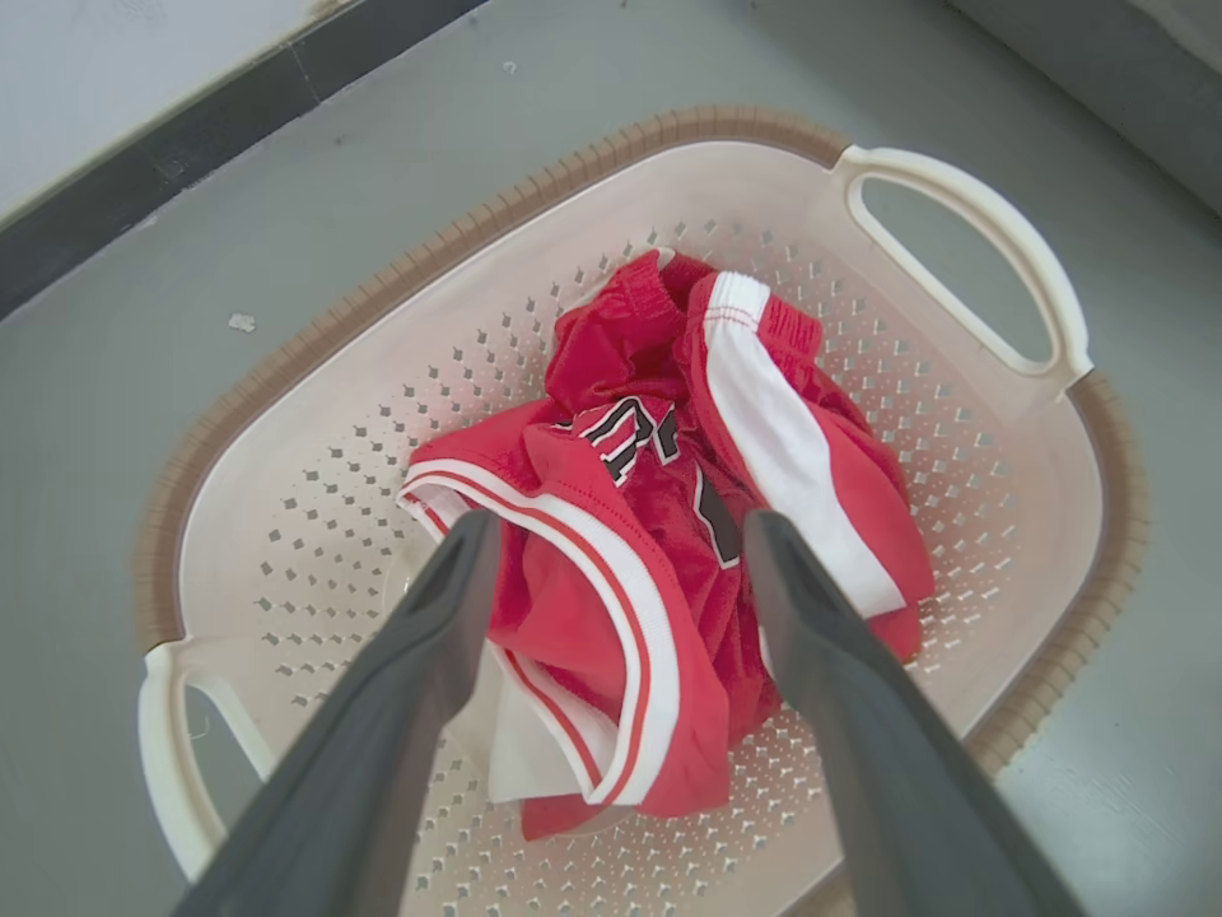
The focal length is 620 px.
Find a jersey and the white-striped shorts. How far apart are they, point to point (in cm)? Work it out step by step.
Jersey: at (600, 600), depth ≈ 20.4 cm
White-striped shorts: at (789, 445), depth ≈ 21.3 cm
Difference in the image plane ≈ 8.2 cm
Depth difference = 21.3 − 20.4 = 0.9 cm
Total distance = √(difference in the image plane² + depth difference²) = √(8.2² + 0.9²) = 8.2 cm
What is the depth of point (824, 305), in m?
0.277
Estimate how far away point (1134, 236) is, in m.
0.419
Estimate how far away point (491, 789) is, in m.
0.271
